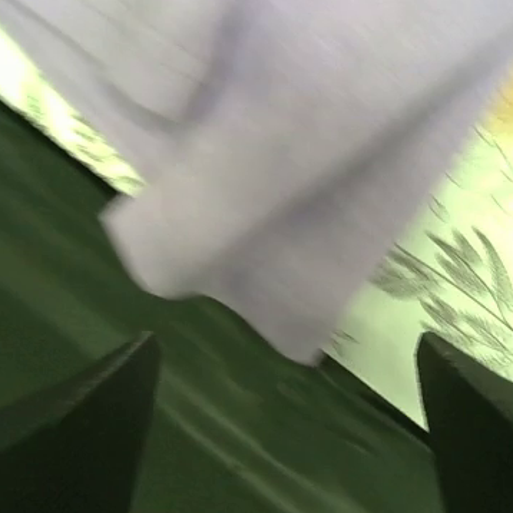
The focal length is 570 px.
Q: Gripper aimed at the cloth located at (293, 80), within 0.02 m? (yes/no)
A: no
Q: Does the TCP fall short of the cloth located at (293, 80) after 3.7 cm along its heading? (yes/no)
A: yes
